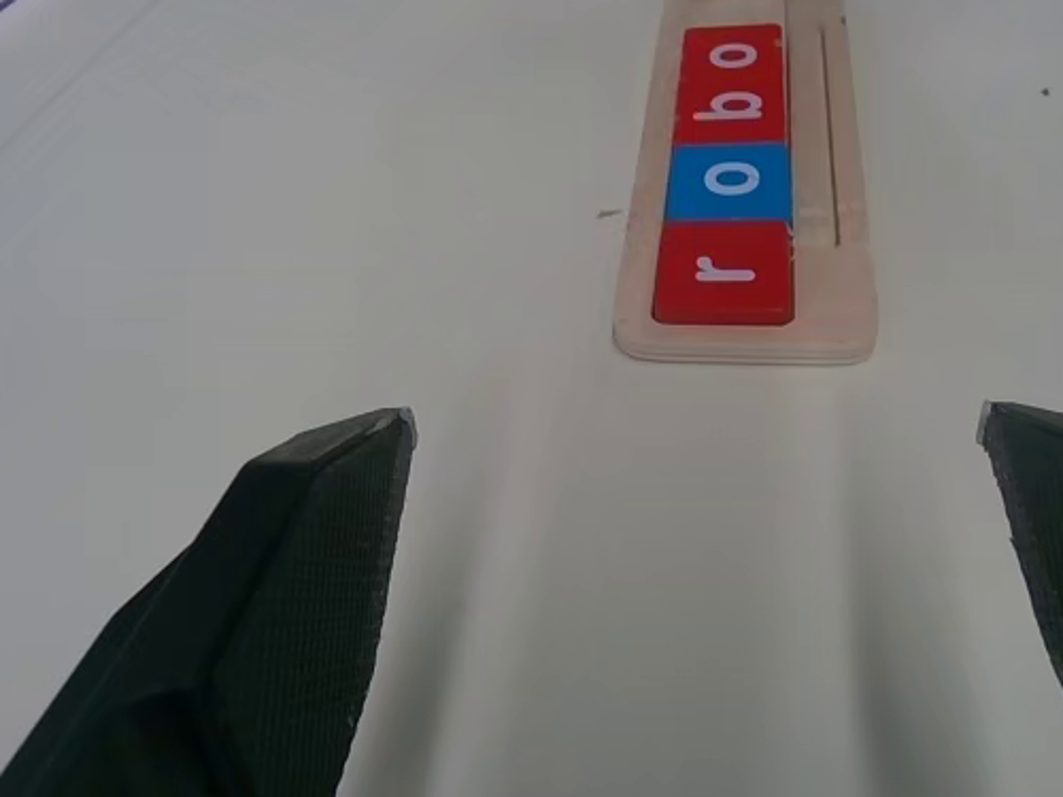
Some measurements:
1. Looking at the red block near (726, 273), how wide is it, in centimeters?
about 3.0 centimeters
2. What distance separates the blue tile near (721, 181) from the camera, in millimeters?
about 213 millimeters
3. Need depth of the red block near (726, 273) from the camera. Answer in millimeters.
about 192 millimeters
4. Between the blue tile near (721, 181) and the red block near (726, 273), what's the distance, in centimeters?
about 3.3 centimeters
